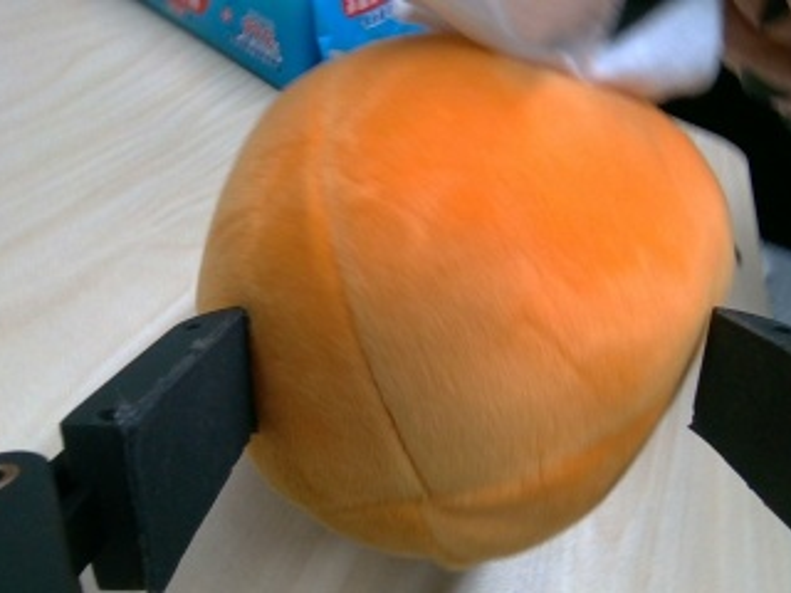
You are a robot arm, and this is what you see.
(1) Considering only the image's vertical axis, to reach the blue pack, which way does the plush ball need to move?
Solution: up
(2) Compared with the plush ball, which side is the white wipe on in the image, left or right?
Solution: right
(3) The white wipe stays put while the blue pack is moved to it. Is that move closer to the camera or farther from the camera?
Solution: closer
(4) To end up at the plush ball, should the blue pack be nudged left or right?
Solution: right
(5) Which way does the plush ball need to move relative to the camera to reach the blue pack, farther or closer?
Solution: farther
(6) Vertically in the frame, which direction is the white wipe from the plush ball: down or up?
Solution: up
